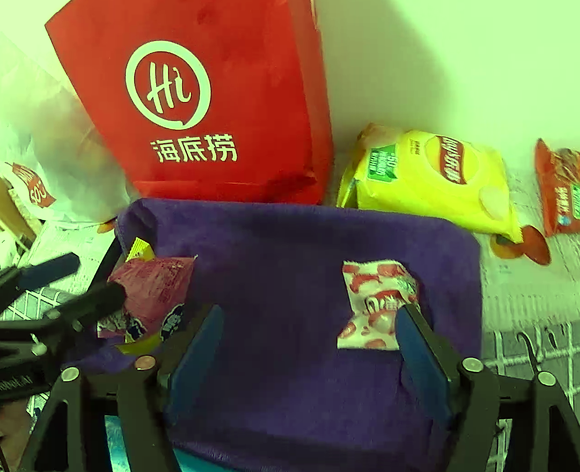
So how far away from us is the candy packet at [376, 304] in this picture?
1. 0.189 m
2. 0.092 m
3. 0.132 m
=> 1
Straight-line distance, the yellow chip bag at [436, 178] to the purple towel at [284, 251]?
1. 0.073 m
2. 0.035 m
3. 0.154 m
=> 3
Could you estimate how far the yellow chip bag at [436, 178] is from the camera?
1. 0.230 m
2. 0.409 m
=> 1
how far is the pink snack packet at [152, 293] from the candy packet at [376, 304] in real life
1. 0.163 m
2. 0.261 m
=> 1
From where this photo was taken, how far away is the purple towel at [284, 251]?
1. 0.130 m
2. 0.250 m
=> 2
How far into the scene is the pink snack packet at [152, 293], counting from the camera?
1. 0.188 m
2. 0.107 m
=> 1
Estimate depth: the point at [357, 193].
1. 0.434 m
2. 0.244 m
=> 2
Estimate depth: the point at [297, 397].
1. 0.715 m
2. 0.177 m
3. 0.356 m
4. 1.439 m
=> 2
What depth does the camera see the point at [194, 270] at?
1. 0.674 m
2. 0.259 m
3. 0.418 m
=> 2
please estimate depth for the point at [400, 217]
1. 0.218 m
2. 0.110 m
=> 1
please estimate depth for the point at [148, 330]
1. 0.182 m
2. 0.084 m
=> 1
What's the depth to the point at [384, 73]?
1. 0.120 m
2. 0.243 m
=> 2
